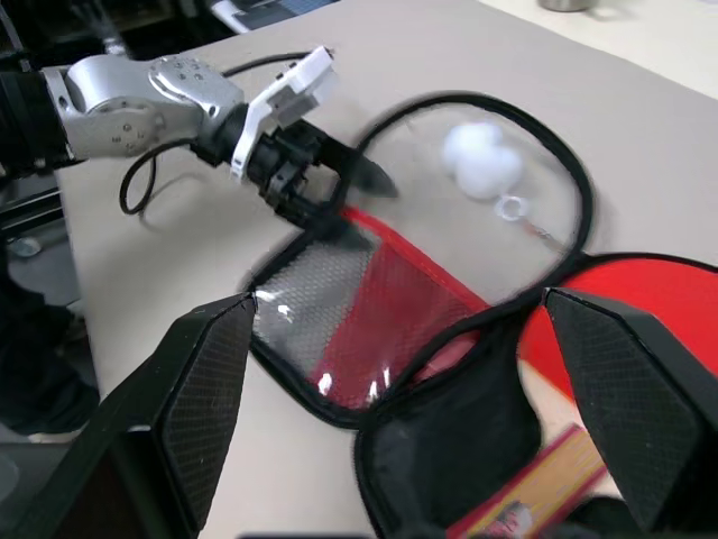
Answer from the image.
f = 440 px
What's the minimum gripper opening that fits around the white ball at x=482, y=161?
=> I'd put it at 54 millimeters.
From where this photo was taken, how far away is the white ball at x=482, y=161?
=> Roughly 355 millimeters from the viewpoint.
